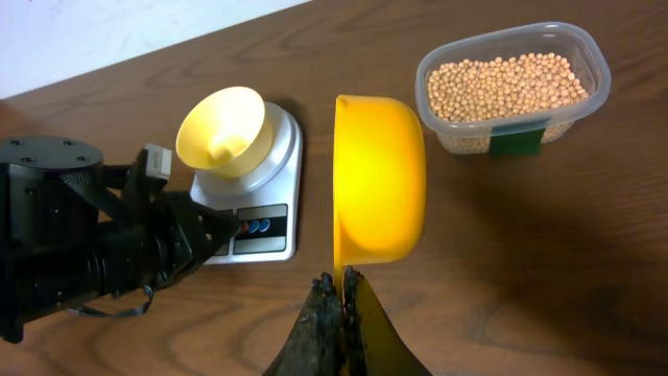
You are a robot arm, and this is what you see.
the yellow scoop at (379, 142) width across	27 mm
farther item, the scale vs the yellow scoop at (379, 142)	The scale
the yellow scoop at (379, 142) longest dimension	52 mm
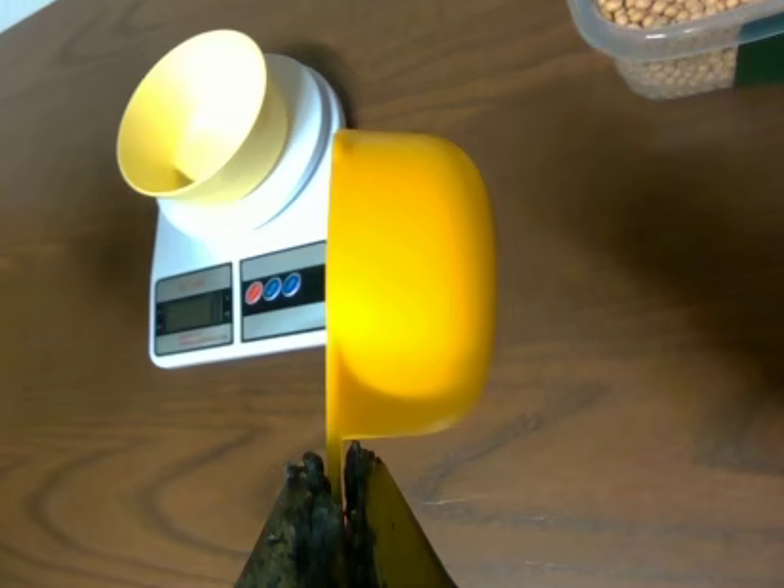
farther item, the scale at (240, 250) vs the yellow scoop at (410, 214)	The scale
